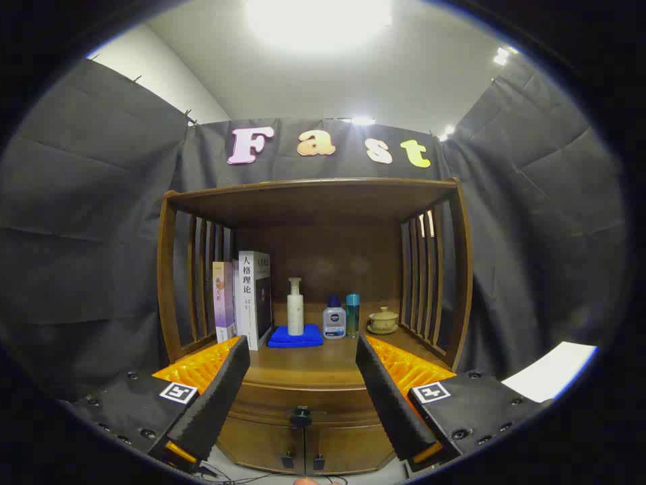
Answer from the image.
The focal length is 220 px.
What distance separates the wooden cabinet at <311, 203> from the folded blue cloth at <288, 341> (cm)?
36.7 cm
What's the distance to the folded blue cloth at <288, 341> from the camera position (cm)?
47.3 cm
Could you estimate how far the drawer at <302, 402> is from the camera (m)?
0.277 m
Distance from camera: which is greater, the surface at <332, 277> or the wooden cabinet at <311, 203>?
the surface at <332, 277>
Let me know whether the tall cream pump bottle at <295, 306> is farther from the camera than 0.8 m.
no
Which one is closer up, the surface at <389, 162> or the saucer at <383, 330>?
the saucer at <383, 330>
